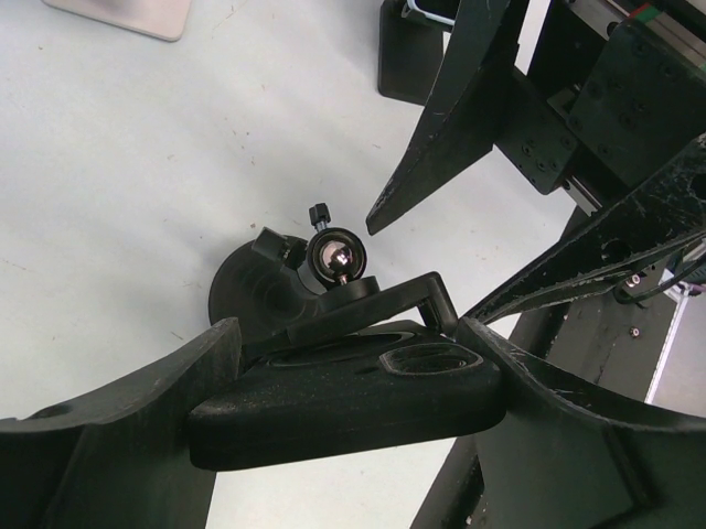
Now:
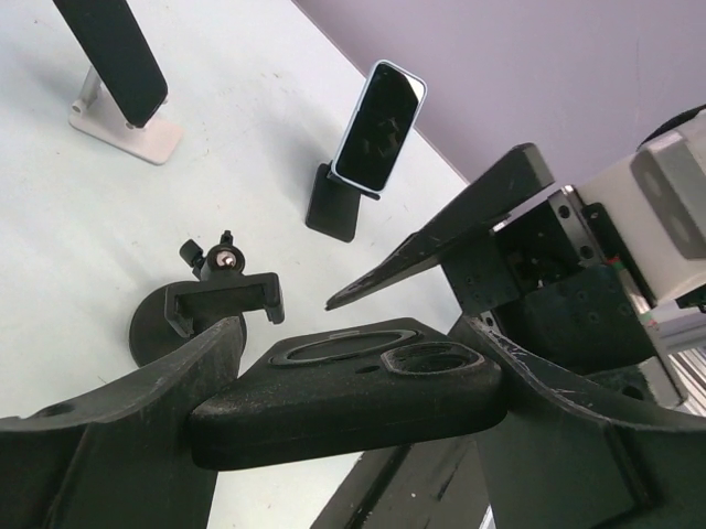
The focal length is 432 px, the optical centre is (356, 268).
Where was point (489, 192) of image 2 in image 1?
moved
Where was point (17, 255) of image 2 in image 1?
[36, 199]
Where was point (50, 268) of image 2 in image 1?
[79, 209]
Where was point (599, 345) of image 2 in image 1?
moved
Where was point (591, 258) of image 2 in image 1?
moved
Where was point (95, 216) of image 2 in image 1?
[114, 130]
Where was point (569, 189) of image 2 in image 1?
moved
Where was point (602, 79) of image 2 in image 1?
out of view
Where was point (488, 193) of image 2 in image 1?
moved
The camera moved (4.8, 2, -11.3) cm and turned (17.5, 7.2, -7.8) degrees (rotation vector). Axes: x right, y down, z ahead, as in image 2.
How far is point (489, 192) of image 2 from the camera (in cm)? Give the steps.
Match in image 1: it moved, so can't triangulate
Estimated depth: about 19.6 cm
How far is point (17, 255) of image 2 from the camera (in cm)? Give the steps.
Match in image 1: (36, 199)
Lens distortion: small
With the camera's turn undone = (36, 199) rotated by (-17.5, -7.2, 7.8) degrees = (-45, 281)
Parallax in x = -45 - 17 = -62 px
Pixels from centre = -45 - 356 = -401 px
Depth = (focal length * move right - pixels from centre * move ahead) / parallax = (432 * 4.8 - (-401) * (-11.3)) / (-62) = (2073.6 - 4531.3) / (-62) = -2457.7 / (-62) = 39.6 cm
